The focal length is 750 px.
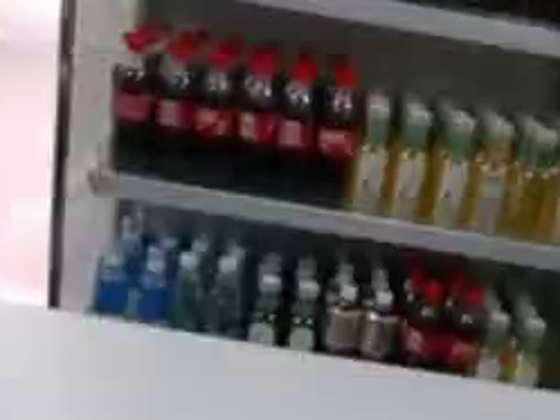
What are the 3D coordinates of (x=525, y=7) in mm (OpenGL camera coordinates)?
(418, 342, -1298)

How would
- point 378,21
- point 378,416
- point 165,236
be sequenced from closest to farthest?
point 378,416 < point 378,21 < point 165,236

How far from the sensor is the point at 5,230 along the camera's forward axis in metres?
2.042

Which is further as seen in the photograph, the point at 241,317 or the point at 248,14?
the point at 248,14

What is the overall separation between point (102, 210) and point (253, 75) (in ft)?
1.459

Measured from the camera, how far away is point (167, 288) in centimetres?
136.5

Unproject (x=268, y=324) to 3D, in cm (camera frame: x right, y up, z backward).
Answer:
(-2.1, -21.4, -136.8)

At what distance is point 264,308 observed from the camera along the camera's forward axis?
136.9 cm

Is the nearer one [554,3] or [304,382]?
[304,382]

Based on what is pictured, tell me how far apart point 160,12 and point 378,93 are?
507mm

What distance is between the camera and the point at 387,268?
1.508m

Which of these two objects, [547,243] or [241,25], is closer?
[547,243]

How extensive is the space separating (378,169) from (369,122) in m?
0.083

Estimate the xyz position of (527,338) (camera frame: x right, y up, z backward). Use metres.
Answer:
(0.464, -0.240, -1.361)

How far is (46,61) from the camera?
6.338 feet

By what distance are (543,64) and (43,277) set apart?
139.2 centimetres

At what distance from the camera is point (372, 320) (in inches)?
53.12

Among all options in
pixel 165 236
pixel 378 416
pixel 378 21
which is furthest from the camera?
pixel 165 236

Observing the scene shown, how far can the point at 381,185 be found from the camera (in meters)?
1.321

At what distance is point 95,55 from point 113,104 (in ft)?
0.283

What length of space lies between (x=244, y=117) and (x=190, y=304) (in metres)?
0.350

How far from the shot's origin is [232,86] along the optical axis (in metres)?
1.314

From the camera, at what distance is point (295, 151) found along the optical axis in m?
1.320
